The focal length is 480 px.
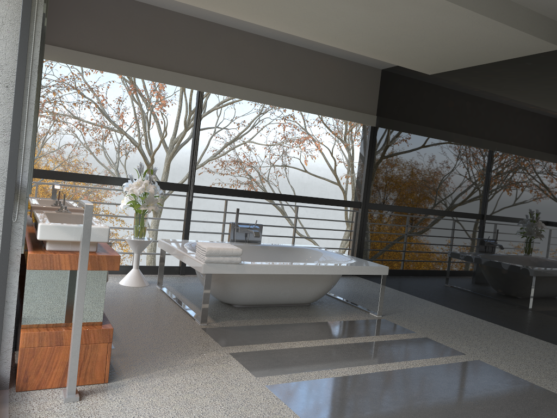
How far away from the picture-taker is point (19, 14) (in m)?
2.34

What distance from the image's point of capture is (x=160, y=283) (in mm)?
5021

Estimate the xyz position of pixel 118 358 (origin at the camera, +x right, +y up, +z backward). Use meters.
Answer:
(-1.00, -0.96, -3.00)

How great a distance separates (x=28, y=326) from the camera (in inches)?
98.0

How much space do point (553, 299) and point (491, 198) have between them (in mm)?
1188

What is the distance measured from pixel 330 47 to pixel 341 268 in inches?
121

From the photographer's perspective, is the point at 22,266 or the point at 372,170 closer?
the point at 22,266

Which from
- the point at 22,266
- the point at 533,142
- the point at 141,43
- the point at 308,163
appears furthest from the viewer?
the point at 308,163

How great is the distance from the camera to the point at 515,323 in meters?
4.83

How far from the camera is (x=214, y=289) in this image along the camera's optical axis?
14.5 ft

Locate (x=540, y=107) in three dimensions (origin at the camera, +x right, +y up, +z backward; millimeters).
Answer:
(2592, 956, -4774)

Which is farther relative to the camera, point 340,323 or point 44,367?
point 340,323

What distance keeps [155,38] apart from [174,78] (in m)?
0.46

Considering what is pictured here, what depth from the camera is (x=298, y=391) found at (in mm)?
2819

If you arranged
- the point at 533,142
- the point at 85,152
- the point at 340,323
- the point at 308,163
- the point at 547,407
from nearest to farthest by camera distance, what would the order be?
the point at 547,407, the point at 340,323, the point at 533,142, the point at 85,152, the point at 308,163

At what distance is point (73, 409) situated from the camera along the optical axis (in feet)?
7.62

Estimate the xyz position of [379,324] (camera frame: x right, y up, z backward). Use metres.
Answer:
(0.94, -1.12, -4.49)

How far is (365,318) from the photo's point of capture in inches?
183

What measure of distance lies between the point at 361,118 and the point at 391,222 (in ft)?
4.97

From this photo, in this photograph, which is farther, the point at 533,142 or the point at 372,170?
the point at 372,170

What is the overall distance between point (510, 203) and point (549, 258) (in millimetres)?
674

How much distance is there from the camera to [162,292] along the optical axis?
481 cm

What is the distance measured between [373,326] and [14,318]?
3.00m
